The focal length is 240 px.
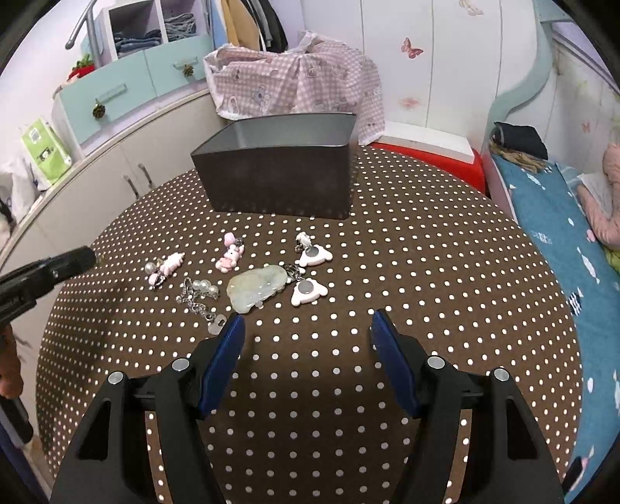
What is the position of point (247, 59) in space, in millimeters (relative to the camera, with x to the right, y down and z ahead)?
(-259, -897, 780)

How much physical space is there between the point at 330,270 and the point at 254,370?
86 mm

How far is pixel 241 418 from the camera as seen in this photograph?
0.357 ft

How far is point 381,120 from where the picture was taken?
107.7 centimetres

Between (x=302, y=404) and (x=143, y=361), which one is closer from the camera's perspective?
(x=302, y=404)

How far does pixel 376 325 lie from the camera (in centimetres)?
11.2

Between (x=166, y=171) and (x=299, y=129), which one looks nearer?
(x=299, y=129)

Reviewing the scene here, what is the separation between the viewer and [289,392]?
0.118 metres

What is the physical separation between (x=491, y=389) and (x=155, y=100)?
113.7 cm

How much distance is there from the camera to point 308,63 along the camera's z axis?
0.608 meters

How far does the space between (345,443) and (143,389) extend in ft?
0.321

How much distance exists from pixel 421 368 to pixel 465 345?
2.99 inches

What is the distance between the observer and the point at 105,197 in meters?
0.565

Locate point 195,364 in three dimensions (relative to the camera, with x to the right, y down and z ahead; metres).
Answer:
(-0.040, 0.039, 0.075)

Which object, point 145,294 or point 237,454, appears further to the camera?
point 145,294

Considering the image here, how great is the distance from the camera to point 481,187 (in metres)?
0.941

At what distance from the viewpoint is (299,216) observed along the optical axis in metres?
0.213

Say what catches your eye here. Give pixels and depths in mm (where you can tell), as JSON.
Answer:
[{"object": "jade pendant", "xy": [258, 289], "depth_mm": 156}, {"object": "blue bed", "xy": [562, 232]}, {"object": "red seat", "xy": [426, 154], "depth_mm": 1005}, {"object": "box", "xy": [279, 174], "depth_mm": 183}]
